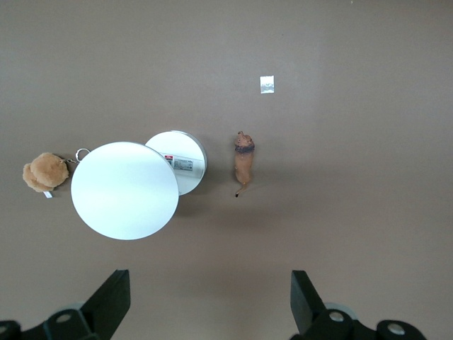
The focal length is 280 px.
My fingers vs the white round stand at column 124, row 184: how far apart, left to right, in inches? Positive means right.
-4
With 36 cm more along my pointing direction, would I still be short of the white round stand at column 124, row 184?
No.
